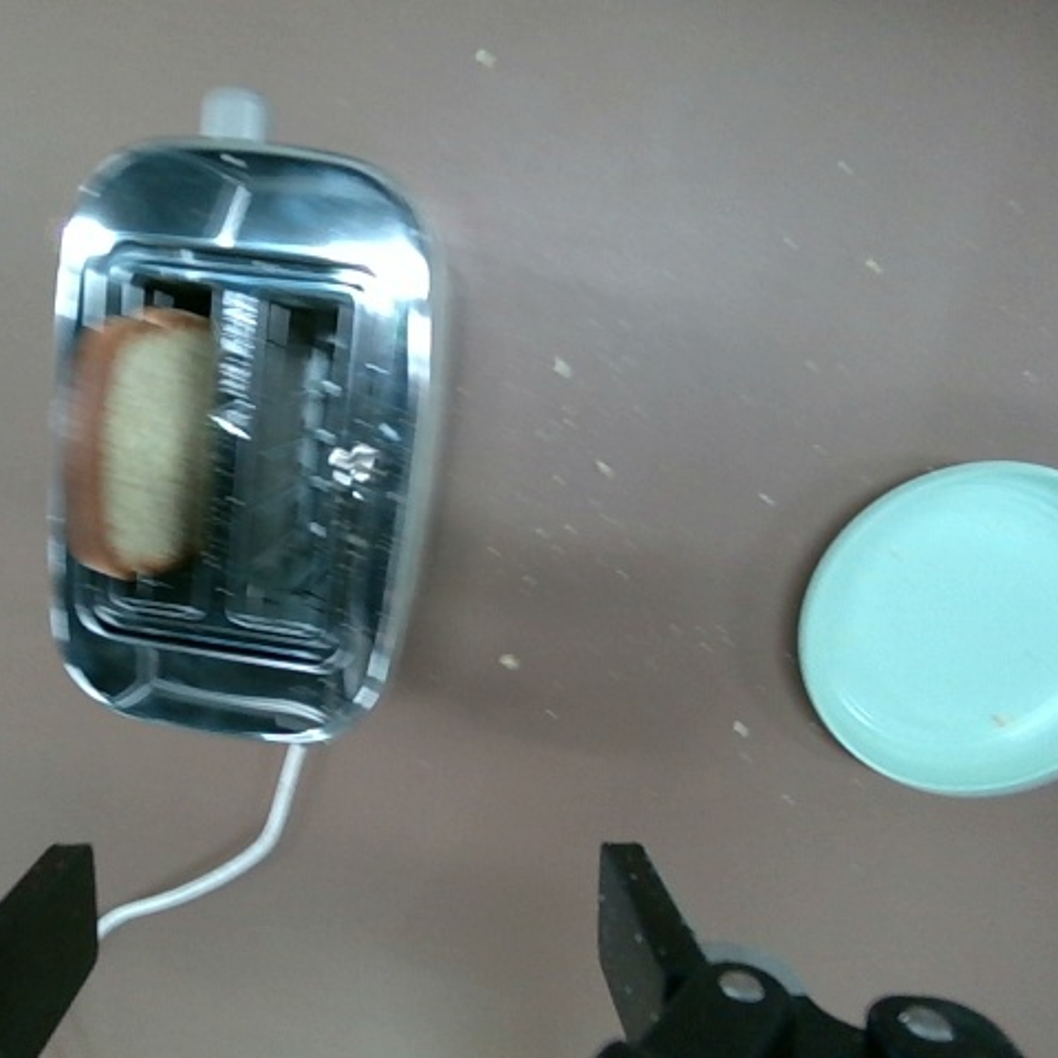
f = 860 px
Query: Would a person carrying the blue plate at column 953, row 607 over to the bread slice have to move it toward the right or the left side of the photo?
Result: left
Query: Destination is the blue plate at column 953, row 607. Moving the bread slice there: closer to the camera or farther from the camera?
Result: farther
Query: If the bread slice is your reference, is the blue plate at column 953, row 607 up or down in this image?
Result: down
